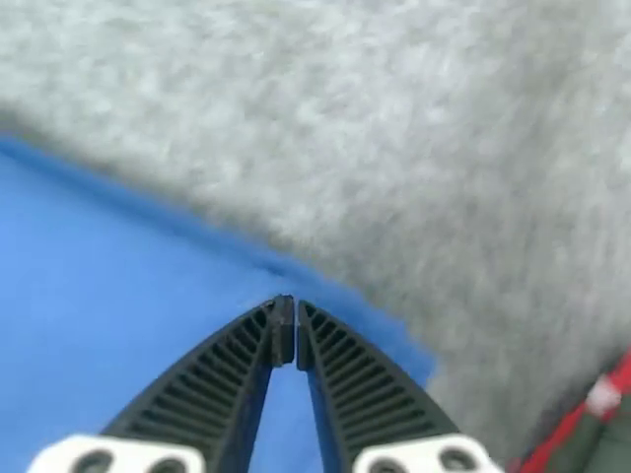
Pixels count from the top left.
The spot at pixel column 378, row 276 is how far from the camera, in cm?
16.7
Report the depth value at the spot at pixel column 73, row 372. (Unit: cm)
15.7
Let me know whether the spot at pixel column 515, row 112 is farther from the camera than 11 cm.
yep
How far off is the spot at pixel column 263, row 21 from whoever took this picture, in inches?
5.9
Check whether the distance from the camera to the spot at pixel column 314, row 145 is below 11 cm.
nope
